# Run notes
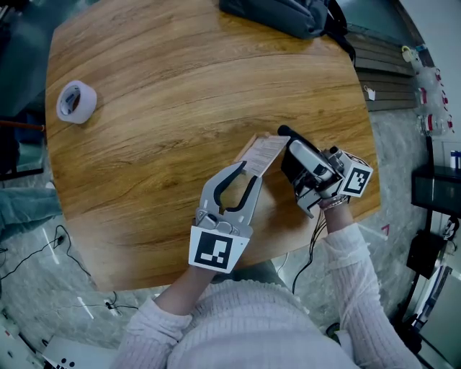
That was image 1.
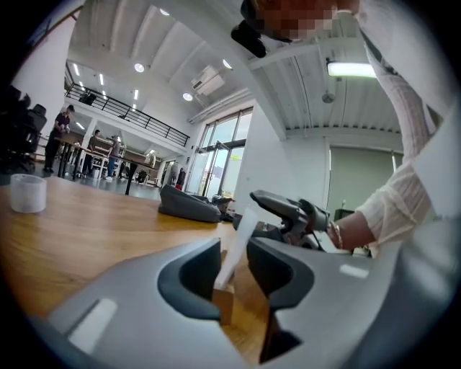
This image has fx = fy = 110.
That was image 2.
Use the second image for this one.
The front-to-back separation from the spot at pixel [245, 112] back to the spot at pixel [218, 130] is 0.82 metres.
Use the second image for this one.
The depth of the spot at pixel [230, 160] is 4.07 metres.
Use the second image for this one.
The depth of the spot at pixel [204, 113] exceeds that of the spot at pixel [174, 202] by 4.72 metres.
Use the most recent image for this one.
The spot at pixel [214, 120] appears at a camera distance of 5.39 metres.
